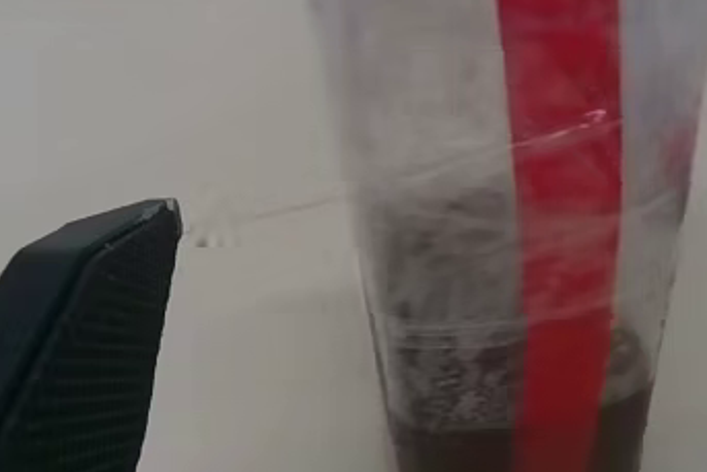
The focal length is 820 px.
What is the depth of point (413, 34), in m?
0.086
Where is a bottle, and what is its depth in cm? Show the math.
Position in the image: (510, 172)
Edge pixels: (338, 129), (697, 123)
Apparent size = √((697 − 338)² + (129 − 123)²) = 359 px
True size ≈ 4.3 cm
Distance from the camera = focal length × true size ÷ apparent size = 820 × 4.3 ÷ 359 = 9.8 cm
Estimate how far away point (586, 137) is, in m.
0.093
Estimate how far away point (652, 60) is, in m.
0.089
